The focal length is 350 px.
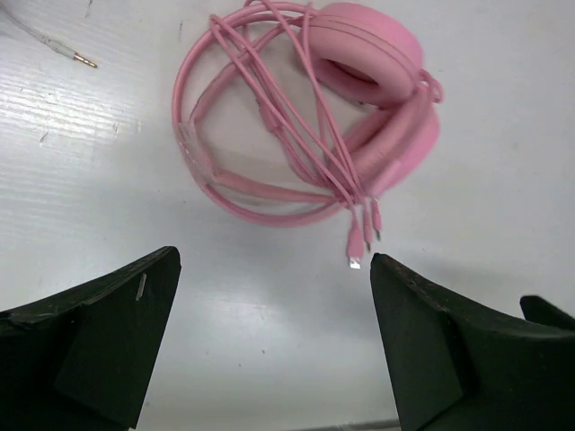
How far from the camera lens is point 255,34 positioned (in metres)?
0.305

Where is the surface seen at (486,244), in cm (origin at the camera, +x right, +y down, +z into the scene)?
(27.2, 3.6, 48.0)

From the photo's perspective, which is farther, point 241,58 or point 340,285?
point 340,285

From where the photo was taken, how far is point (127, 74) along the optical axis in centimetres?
27.2

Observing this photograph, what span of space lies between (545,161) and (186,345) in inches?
20.89

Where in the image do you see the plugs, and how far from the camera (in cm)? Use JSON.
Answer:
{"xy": [360, 238], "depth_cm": 39.1}

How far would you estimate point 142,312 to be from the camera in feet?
0.372

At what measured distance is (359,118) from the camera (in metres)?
0.362

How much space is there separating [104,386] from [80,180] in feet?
0.749

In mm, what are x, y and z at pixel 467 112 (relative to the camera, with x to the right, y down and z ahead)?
(216, -127, 420)

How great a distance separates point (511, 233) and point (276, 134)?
384mm

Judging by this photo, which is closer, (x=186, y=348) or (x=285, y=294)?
(x=186, y=348)

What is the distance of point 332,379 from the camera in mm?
416

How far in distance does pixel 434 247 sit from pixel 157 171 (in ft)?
1.102

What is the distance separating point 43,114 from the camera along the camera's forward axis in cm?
25.6

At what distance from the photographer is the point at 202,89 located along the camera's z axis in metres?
0.297

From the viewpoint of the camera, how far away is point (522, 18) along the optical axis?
0.426m

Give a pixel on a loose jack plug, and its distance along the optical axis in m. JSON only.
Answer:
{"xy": [72, 55], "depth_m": 0.256}

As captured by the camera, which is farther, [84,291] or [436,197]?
[436,197]
